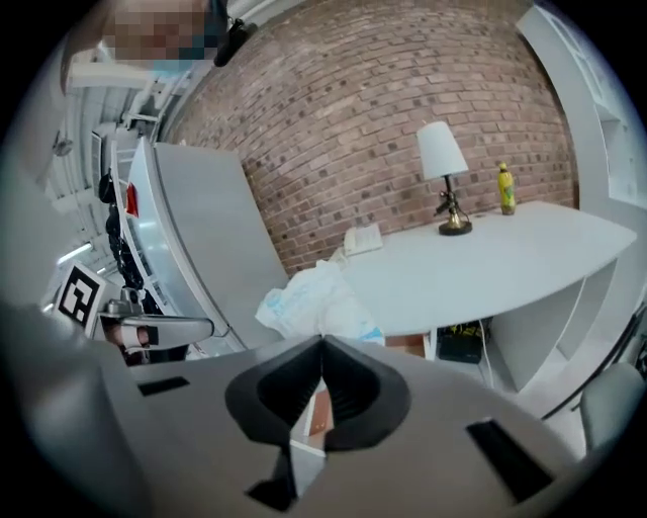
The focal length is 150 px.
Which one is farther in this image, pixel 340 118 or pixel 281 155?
pixel 281 155

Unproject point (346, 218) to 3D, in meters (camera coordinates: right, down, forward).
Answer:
(0.103, -0.224, 0.785)

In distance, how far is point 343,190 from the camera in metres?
0.73

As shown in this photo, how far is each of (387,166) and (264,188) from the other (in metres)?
0.70

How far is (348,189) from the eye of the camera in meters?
0.72

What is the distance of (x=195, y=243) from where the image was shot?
474mm

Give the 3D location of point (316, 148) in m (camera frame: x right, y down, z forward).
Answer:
(-0.050, -0.574, 0.678)

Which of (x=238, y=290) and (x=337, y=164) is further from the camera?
(x=337, y=164)

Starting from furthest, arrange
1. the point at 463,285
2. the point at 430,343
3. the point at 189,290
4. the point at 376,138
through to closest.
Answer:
the point at 376,138, the point at 189,290, the point at 430,343, the point at 463,285

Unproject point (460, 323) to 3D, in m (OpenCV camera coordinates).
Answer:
(0.223, 0.105, 0.196)

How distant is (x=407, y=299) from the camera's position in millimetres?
297

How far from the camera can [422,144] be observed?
0.40 metres

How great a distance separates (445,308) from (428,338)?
131mm

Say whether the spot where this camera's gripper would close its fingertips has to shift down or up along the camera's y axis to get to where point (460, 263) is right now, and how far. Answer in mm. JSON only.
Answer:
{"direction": "up", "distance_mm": 45}

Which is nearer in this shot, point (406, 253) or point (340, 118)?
point (406, 253)

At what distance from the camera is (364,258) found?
0.58 metres

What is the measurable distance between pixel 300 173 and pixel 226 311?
75.5 cm

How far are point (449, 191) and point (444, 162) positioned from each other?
0.396 ft

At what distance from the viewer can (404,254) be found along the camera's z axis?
485mm

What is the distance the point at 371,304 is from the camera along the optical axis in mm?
334

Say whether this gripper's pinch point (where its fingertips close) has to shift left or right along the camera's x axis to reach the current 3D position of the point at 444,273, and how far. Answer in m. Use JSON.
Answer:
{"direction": "right", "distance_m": 0.292}

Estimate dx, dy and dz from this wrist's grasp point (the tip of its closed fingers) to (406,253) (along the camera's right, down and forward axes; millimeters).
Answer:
(281, -77, 382)

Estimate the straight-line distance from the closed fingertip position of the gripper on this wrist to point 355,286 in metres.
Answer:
0.33

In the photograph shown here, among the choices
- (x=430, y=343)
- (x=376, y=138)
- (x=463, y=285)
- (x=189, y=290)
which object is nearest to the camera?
(x=463, y=285)

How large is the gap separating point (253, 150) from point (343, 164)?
1.865 feet

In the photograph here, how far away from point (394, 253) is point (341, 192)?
0.42m

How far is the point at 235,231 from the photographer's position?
2.179 feet
